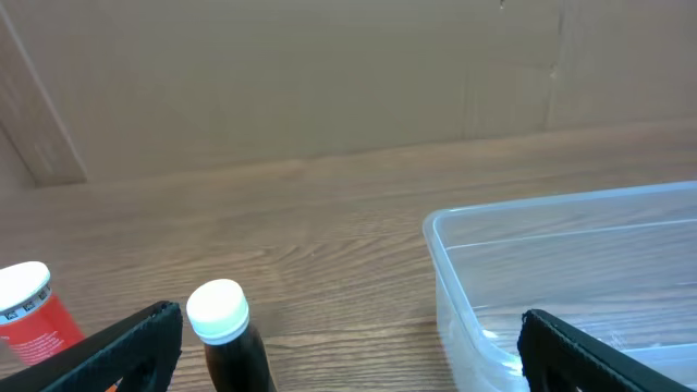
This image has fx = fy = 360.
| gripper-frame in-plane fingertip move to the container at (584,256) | 18.9cm to the right and 9.5cm down |
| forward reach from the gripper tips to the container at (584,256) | 16.2cm |
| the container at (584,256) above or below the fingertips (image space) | above |
